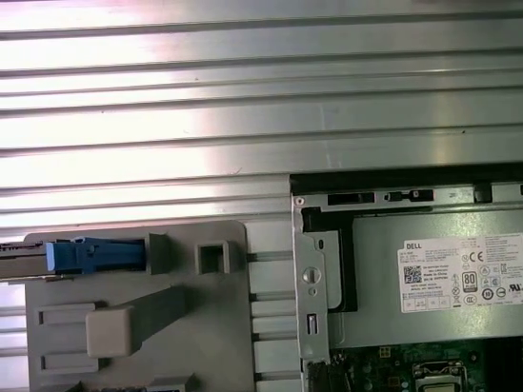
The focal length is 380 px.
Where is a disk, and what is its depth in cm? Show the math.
Location: (95, 256)
Edges: (94, 238), (96, 272)
Span in the image = sqrt((96 - 94)^2 + (272 - 238)^2) = 34 px
Physical span ≈ 2.4 cm
Distance = focal length * physical span / span in the image = 380 * 2.4 / 34 = 26.8 cm
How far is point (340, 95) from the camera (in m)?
0.383
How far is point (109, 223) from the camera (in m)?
0.376
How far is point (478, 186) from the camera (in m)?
0.214
